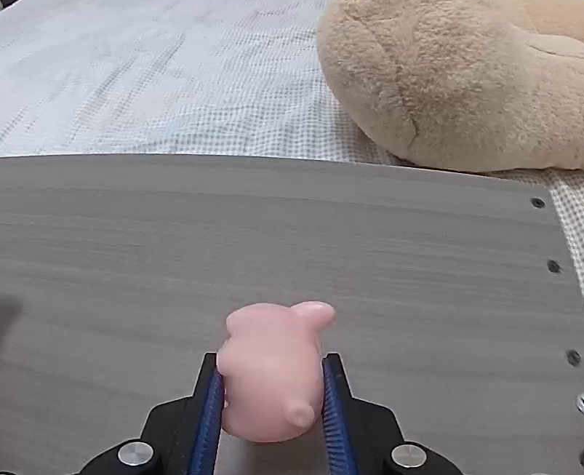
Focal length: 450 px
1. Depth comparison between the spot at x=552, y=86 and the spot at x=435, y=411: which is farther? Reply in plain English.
I'd go with the spot at x=552, y=86.
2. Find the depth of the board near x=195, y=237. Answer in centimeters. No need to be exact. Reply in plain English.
Somewhere near 22 cm.
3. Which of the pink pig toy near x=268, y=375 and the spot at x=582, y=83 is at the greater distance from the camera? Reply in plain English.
Probably the spot at x=582, y=83.
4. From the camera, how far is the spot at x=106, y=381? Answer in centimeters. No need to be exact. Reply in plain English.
Looks like 16 cm.
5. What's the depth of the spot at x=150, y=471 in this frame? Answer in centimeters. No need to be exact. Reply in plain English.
Depth: 7 cm.
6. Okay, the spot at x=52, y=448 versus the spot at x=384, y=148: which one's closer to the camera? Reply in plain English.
Looks like the spot at x=52, y=448.
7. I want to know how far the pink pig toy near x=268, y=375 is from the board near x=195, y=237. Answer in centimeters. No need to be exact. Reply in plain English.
The distance is about 13 cm.
